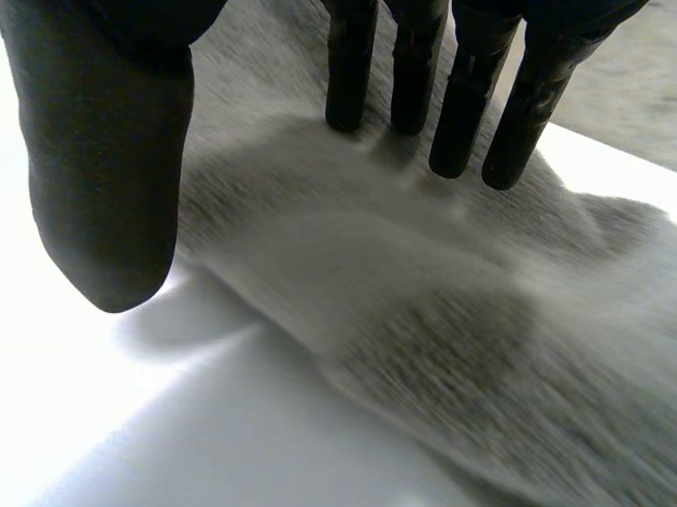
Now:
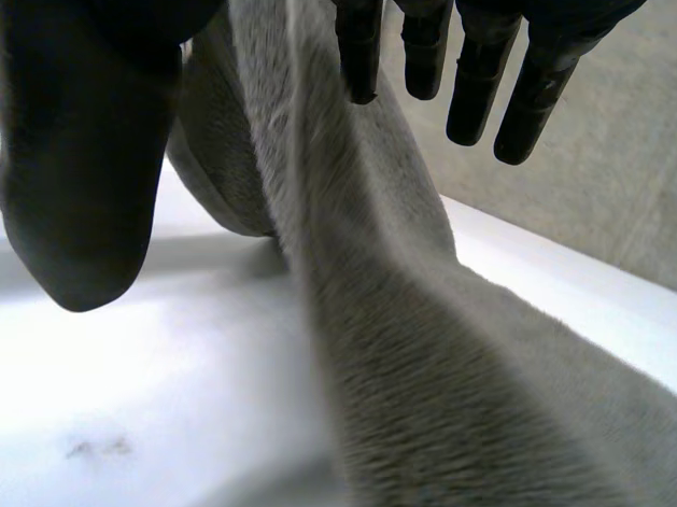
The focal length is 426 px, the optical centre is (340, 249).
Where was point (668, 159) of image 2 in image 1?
out of view
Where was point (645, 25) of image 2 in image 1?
out of view
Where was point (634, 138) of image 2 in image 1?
out of view
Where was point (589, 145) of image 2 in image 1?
out of view
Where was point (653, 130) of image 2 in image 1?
out of view
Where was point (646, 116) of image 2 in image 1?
out of view
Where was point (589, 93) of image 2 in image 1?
out of view
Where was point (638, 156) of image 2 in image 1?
out of view
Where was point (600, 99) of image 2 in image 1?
out of view
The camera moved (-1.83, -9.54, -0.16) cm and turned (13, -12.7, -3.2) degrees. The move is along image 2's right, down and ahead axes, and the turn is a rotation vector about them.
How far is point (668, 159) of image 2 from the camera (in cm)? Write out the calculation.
Match in image 1: out of view, so can't triangulate
Depth ≈ 56.0 cm
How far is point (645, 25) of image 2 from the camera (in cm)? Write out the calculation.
Match in image 1: out of view, so can't triangulate
Depth ≈ 56.1 cm
